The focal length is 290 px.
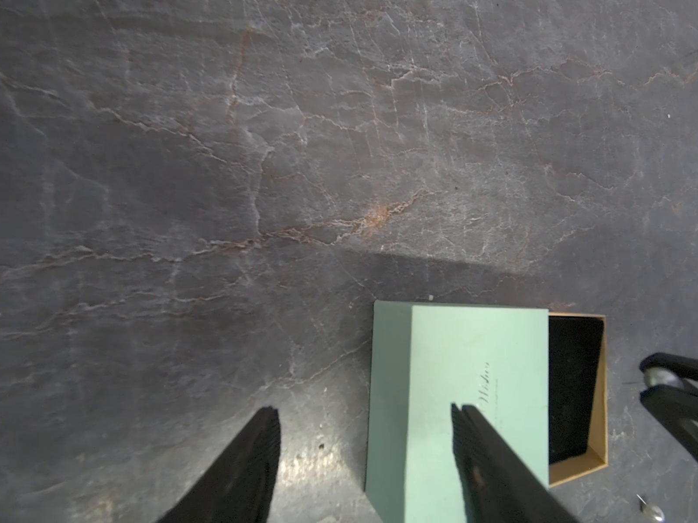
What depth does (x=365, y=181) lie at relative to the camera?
158 mm

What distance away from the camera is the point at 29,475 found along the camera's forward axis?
0.103 m

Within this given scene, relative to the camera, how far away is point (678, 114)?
0.323 metres

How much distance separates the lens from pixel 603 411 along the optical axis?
181 mm

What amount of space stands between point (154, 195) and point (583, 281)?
0.294 m

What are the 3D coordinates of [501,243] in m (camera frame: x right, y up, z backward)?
(0.104, 0.012, -0.196)

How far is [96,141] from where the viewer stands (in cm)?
11.4

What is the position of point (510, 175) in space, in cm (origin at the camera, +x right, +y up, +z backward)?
(11.4, 5.7, -20.3)

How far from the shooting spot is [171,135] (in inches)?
4.86

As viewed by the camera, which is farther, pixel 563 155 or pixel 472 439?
pixel 563 155

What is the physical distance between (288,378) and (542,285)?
189 millimetres

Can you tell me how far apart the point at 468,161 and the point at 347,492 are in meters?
0.190

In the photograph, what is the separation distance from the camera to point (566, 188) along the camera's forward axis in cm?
22.8

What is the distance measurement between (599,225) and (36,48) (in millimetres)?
358

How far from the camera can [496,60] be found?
0.667ft

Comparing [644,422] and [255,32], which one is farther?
[644,422]

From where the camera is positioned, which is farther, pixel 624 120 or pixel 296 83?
pixel 624 120

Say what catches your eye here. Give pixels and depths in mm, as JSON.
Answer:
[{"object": "mint-green sleeve", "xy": [474, 385], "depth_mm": 135}]
